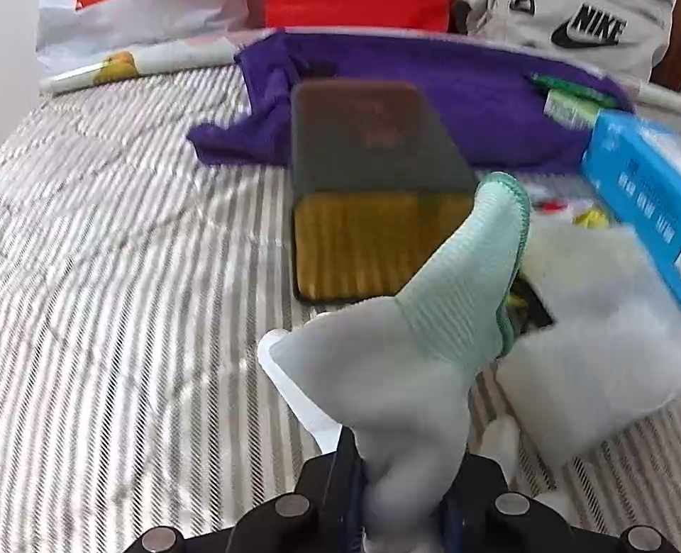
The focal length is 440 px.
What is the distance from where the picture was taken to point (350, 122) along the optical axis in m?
0.195

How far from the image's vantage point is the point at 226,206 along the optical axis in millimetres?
251

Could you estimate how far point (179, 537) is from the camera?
0.213 ft

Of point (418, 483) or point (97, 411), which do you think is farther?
point (97, 411)

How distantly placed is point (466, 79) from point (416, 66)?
0.053 meters

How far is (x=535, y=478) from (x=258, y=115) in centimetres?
24.7

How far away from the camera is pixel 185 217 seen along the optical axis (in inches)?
9.61

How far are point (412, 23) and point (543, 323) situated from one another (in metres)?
0.449

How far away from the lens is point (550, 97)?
0.355 metres

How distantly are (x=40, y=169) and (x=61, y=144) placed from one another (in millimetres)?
39

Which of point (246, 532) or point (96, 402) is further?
point (96, 402)

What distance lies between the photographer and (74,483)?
0.135 m

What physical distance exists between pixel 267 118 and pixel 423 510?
9.44 inches

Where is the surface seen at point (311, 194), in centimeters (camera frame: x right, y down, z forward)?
(-1.1, -3.0, 15.6)

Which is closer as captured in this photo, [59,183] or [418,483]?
[418,483]

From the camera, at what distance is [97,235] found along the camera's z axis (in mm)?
233

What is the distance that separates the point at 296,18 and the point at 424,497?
0.519 m

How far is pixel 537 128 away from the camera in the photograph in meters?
0.276

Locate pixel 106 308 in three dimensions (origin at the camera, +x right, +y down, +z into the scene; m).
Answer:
(-0.117, 0.014, 0.194)

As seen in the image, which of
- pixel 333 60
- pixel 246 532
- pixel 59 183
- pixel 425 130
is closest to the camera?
pixel 246 532

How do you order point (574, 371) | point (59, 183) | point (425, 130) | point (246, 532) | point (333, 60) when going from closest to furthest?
1. point (246, 532)
2. point (574, 371)
3. point (425, 130)
4. point (59, 183)
5. point (333, 60)

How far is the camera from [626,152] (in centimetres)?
24.3

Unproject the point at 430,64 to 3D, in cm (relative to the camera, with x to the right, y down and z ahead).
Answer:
(8.8, -22.5, 41.6)
